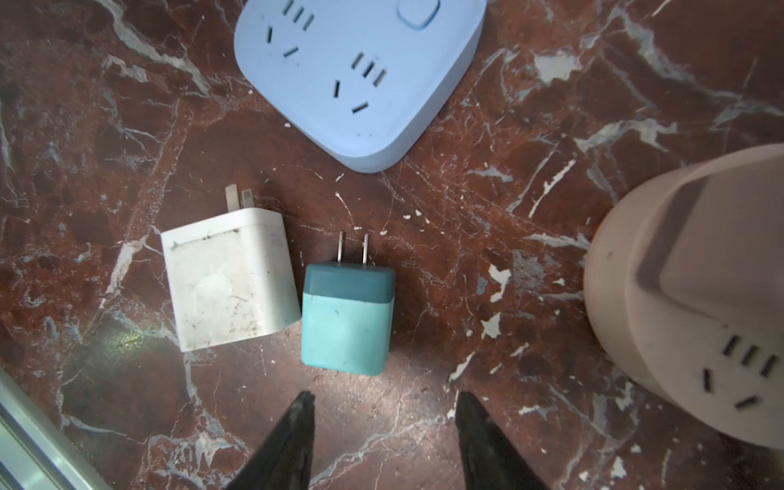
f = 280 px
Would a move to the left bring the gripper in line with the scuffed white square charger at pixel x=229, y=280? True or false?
True
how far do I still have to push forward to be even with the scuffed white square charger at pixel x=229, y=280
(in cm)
5 cm
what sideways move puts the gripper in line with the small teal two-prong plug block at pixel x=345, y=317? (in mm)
15 mm left
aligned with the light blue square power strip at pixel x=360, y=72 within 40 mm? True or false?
False
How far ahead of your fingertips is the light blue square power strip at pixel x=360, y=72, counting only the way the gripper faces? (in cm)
8 cm
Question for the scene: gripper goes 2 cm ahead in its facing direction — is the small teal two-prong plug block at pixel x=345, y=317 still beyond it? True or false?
True
